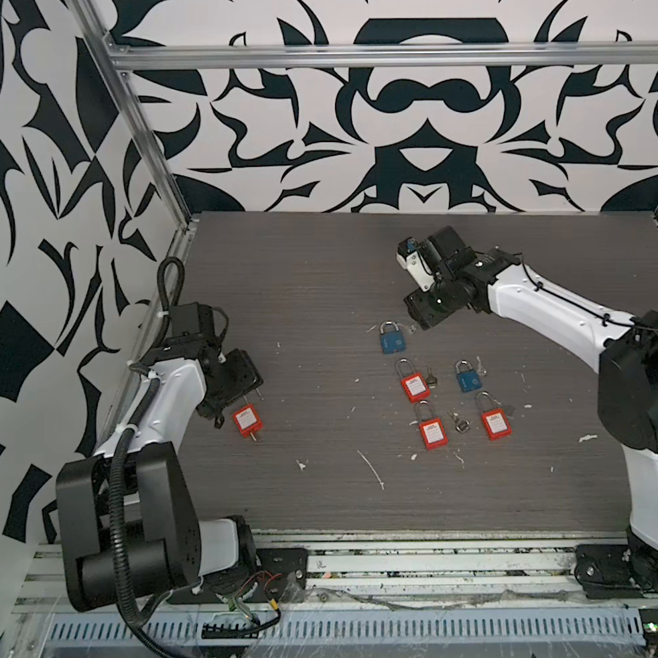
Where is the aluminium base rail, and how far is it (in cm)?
(656, 573), 65.4 cm
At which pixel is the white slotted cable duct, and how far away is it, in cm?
(587, 626), 71.7 cm
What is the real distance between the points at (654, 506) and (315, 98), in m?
0.91
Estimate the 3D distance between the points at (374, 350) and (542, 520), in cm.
42.5
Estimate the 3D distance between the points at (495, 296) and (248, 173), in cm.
76.6
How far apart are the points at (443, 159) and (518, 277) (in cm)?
57.9
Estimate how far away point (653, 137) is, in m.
1.13
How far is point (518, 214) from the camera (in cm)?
129.3
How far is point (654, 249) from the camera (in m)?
1.20
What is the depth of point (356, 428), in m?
0.91
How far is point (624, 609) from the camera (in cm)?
73.0
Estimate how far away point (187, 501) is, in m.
0.47
